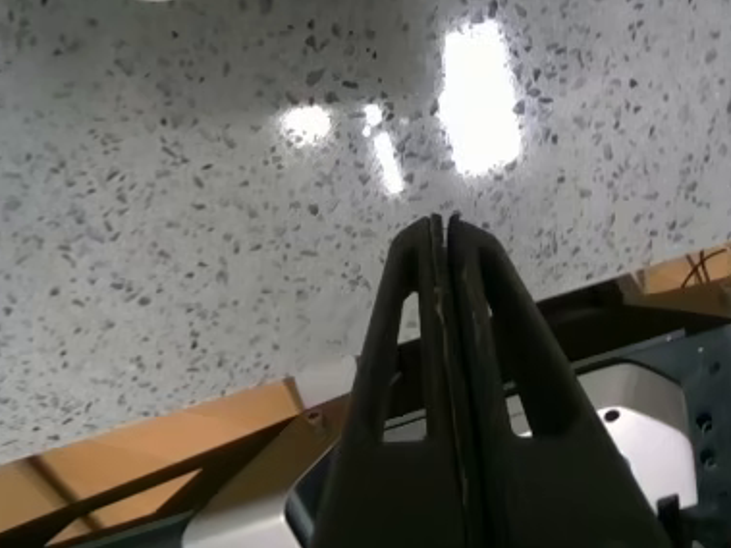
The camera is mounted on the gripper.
Input: If you measured from the camera, would point (x=695, y=489) or the speckled grey stone-like countertop @ (x=76, y=213) be closer? Not visible? Then just say "absent".
Output: the speckled grey stone-like countertop @ (x=76, y=213)
Input: What depth does the camera see point (x=612, y=255) at?
Output: 20.2 cm
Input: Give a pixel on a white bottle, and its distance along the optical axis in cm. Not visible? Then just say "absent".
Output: absent
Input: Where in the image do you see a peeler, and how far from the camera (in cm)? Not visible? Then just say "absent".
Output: absent
